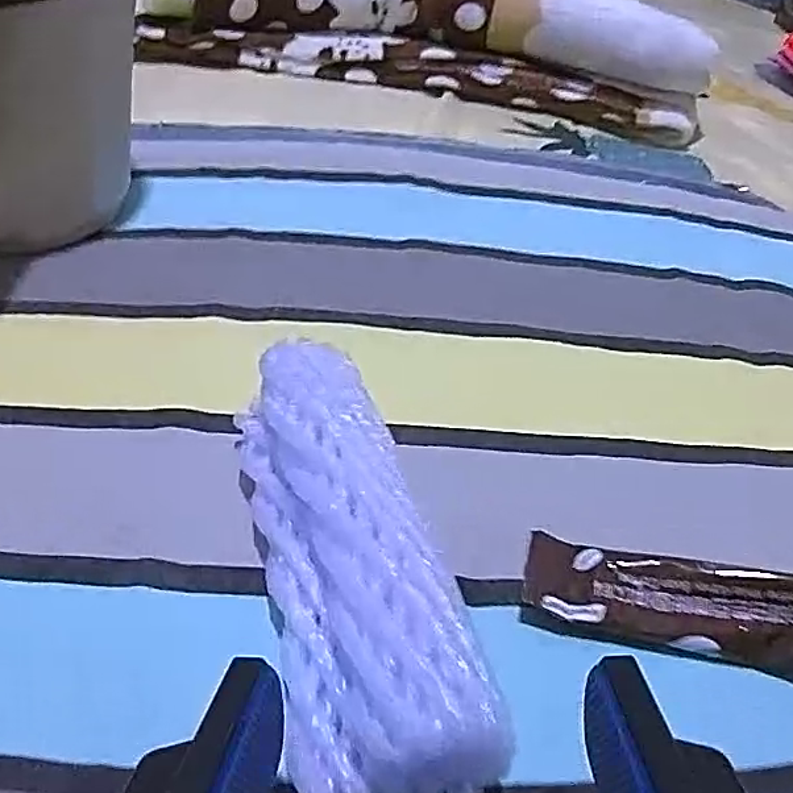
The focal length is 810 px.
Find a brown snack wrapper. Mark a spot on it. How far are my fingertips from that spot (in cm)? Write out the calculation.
Where the fingertips would meet: at (438, 677), depth ≈ 13.1 cm
Brown snack wrapper: at (775, 622), depth ≈ 17.4 cm
Forward = object depth - fingertip depth = 17.4 - 13.1 = 4.3 cm
Right of the fingertips ≈ 7.8 cm
Down from the fingertips ≈ 0.1 cm
Distance = √(forward² + right² + down²) = √(4.3² + 7.8² + 0.1²) = 8.9 cm
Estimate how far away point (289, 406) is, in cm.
18.1
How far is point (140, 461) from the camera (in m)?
0.197
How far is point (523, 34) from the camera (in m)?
0.597
